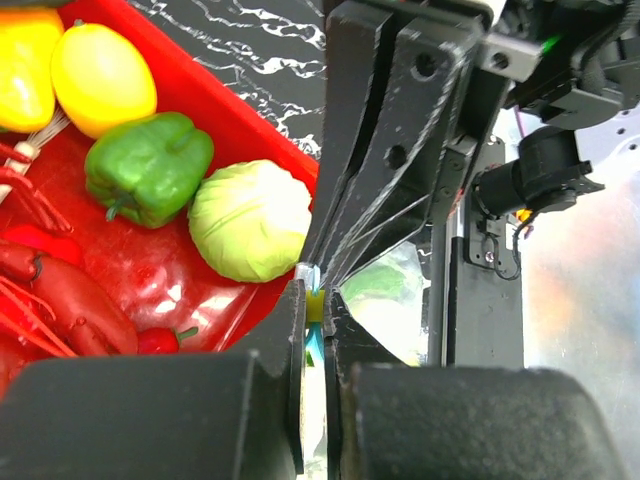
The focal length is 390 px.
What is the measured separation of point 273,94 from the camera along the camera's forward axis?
1.366ft

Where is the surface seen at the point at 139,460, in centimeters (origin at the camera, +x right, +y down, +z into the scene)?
(-1.4, 1.6, 2.9)

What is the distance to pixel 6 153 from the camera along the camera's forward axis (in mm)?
260

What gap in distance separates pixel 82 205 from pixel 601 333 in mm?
712

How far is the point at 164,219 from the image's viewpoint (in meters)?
0.30

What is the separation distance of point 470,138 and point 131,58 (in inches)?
9.82

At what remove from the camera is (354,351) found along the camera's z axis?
0.08 m

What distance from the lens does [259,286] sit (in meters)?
0.36

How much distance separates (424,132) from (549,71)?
0.14 metres

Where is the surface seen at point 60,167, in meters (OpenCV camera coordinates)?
(-0.209, -0.061, 0.309)

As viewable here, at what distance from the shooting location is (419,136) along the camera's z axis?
136 millimetres

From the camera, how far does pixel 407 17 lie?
127mm

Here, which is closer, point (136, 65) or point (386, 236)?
point (386, 236)

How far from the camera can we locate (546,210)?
0.45 metres

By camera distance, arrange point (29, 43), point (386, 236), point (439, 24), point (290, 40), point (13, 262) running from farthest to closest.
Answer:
point (290, 40)
point (29, 43)
point (13, 262)
point (386, 236)
point (439, 24)

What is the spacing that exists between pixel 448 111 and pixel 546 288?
51.9 cm

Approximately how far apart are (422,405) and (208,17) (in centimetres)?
45.9

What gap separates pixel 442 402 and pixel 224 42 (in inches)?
17.51

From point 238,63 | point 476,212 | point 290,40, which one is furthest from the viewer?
point 476,212

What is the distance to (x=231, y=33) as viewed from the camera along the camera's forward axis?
1.336 ft

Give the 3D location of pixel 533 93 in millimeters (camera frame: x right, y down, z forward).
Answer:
(124, -88, 225)

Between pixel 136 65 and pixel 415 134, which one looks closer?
pixel 415 134
